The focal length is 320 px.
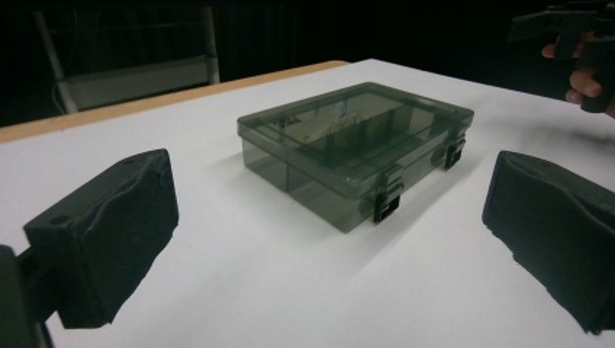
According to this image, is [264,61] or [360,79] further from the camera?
[264,61]

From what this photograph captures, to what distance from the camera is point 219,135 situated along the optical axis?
0.349 m

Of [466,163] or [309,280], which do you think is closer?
[309,280]

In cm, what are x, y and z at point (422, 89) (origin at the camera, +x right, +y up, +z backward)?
(20.2, 14.9, -55.0)

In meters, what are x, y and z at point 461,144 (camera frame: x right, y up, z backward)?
(0.148, 0.029, -0.302)

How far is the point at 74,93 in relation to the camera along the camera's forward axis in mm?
1567

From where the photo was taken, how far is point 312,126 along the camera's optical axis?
34.5 centimetres

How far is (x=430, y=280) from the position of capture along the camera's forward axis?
7.59 inches

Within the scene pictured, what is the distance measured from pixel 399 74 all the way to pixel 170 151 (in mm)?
484

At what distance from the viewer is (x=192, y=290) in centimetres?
17.8

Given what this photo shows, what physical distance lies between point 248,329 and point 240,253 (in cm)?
5.4

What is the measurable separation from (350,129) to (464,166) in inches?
5.06

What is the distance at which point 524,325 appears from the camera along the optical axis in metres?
0.169

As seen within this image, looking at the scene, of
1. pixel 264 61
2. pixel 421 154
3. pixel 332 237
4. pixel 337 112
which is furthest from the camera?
pixel 264 61

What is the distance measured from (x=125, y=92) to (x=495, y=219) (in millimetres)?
2014

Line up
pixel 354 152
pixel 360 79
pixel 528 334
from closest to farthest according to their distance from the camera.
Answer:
pixel 528 334 < pixel 354 152 < pixel 360 79

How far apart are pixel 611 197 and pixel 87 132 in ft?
1.348

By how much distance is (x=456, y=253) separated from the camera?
214mm

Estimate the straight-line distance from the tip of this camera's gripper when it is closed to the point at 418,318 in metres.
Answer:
0.108

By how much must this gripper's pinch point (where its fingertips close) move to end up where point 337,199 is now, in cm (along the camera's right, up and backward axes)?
(1.1, -1.5, -10.7)

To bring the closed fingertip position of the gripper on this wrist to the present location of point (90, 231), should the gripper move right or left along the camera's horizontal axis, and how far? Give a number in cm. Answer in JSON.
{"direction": "left", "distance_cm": 4.9}

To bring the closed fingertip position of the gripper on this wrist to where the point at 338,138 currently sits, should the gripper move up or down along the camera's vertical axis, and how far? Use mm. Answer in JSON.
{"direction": "up", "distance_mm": 34}

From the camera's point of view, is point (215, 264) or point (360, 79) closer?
point (215, 264)

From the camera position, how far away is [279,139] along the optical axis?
0.805 feet

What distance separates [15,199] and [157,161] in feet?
0.808

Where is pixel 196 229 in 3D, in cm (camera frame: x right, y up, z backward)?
(-7.8, -3.9, -22.0)

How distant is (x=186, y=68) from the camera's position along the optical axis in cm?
191.0
